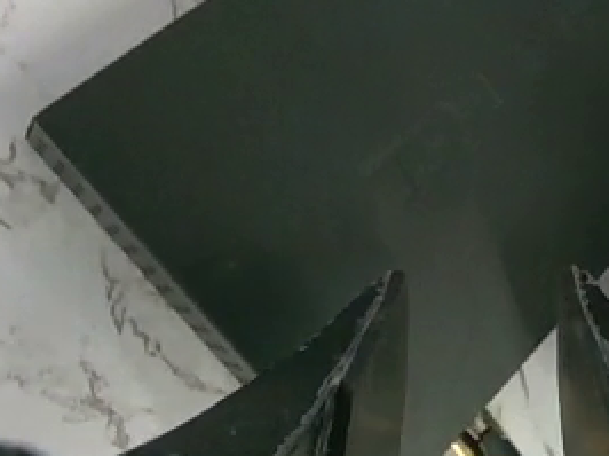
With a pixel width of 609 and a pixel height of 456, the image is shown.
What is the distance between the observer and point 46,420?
18.5 centimetres

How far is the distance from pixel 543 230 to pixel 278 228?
0.061 metres

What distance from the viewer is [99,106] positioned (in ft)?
0.540

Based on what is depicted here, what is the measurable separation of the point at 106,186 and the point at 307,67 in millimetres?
43

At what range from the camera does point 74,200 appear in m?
0.188

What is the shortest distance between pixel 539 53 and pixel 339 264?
6.7cm

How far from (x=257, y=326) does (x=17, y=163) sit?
0.057 metres

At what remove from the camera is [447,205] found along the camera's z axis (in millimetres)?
186

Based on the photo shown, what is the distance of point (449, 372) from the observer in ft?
0.608

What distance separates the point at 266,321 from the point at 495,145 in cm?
6.2

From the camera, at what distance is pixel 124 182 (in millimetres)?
165

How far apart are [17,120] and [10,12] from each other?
0.021m

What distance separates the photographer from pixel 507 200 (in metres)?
0.191

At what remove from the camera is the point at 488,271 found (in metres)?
0.189

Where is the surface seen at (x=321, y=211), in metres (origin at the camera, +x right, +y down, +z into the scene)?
(0.004, -0.003, 0.177)

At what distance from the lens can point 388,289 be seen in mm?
132

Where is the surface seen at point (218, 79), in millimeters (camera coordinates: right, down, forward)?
(-15, -28, 171)

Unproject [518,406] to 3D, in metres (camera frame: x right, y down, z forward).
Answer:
(0.053, 0.044, 0.219)
